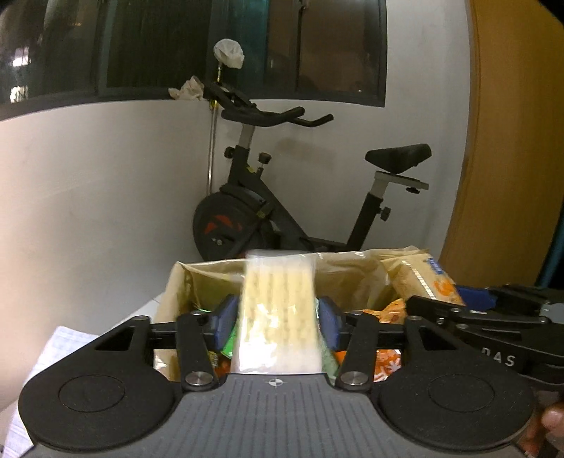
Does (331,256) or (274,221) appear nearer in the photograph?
(331,256)

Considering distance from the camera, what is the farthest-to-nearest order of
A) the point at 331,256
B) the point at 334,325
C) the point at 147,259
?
the point at 147,259 > the point at 331,256 > the point at 334,325

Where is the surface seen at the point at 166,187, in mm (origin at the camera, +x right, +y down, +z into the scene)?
(-562, -269, 1215)

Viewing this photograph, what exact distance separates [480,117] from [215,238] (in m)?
1.204

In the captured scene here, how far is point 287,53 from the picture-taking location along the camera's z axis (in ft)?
4.062

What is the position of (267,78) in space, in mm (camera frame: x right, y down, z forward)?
(-68, -967, 1345)

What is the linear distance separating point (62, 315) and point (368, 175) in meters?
1.484

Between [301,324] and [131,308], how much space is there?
4.249ft

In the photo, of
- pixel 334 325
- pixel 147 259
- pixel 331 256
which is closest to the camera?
pixel 334 325

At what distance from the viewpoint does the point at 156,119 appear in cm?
105.8

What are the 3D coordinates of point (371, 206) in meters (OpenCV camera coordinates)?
(0.338, -0.130, 0.926)

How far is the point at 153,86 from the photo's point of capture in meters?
1.078

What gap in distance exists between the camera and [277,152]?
52.31 inches

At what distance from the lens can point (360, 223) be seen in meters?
0.966

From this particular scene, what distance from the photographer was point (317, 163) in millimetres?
1257

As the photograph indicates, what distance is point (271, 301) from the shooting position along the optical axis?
0.414 ft

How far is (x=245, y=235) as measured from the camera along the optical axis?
1.191m

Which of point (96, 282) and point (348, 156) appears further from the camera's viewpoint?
point (348, 156)

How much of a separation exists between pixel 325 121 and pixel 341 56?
0.424 m

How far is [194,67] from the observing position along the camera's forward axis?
1264 millimetres

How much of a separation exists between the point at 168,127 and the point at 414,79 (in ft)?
3.877

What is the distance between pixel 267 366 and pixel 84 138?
1.090 meters

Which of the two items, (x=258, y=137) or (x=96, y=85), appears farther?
(x=258, y=137)
